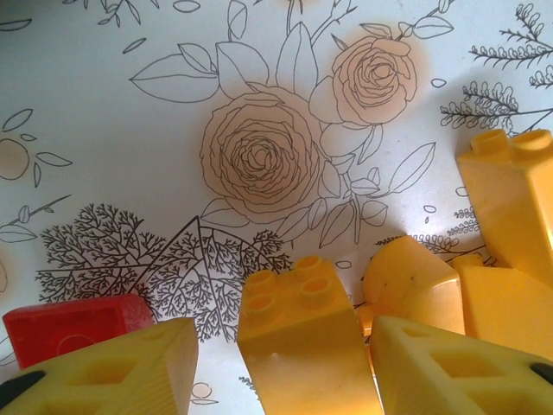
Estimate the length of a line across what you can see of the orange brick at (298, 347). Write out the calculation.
True size ≈ 3.1 cm
Opposite edges: (244, 360), (361, 332)
Apparent size = √((361 − 244)² + (360 − 332)²) = 120 px
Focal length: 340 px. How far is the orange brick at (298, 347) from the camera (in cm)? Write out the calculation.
Depth = focal length × true size ÷ apparent size = 340 × 3.1 ÷ 120 = 8.8 cm
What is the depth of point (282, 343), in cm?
8.6
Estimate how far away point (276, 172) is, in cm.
10.8
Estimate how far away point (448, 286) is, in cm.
8.7
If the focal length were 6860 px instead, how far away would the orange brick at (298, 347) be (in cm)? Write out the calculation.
Depth = focal length × true size ÷ apparent size = 6860 × 3.1 ÷ 120 = 177.2 cm
